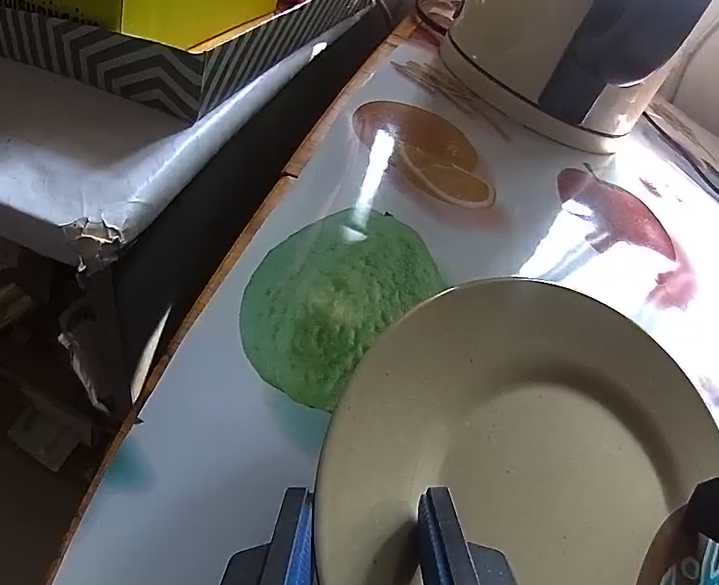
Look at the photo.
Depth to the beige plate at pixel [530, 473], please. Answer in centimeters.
It's 13.8 cm away.
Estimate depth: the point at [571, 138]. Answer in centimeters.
Estimated at 30.8 cm.
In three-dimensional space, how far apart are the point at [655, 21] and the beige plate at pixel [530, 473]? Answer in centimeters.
Roughly 19.8 cm in a straight line.
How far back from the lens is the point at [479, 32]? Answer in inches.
Around 12.0 in.
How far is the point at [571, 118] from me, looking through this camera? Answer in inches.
11.7 in.
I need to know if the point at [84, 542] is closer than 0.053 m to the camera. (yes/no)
No.
